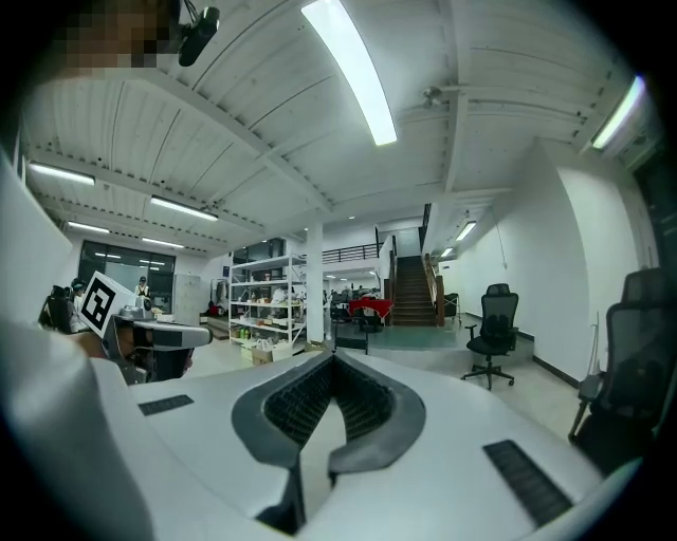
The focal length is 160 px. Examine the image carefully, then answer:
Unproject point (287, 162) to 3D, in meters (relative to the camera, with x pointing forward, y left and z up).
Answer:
(1.774, 0.624, 1.463)

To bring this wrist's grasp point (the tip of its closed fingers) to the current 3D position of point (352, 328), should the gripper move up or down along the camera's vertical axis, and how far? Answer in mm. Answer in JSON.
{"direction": "down", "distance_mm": 1383}

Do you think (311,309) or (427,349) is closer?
(427,349)

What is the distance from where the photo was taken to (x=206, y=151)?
1333 millimetres

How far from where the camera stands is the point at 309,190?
2.245m

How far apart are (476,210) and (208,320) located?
8700mm

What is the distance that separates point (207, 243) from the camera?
4.117 metres

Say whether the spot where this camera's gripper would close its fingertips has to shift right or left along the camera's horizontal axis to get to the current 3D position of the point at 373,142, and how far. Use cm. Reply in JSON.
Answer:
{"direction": "right", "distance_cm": 45.1}

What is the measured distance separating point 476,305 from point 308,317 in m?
4.683

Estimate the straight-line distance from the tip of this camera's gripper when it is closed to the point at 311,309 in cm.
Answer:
284.1

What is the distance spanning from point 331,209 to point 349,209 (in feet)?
1.146

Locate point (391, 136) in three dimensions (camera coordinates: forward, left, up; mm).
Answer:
(1052, -476, 1161)

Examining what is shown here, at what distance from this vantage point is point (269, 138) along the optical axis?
54.48 inches

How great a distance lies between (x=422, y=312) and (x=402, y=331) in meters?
1.197

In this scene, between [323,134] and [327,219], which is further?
[327,219]

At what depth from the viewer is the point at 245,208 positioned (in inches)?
110.36

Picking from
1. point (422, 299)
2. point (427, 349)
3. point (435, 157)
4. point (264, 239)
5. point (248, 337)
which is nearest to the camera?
point (435, 157)

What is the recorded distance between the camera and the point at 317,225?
3106 mm

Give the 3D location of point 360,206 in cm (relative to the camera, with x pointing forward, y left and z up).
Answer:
(270.4, -44.4, 122.0)

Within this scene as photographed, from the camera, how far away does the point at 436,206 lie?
2.702 metres

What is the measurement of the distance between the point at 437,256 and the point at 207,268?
27.862 feet

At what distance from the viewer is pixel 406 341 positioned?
2.628 meters

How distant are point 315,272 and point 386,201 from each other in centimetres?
178.5

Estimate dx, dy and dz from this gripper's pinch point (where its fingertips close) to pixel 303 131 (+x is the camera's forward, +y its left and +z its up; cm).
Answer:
(122.5, 33.3, 156.6)

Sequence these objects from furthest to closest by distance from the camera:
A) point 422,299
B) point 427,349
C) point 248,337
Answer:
point 422,299, point 248,337, point 427,349

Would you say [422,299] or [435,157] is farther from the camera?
[422,299]

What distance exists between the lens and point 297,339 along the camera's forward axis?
311.4cm
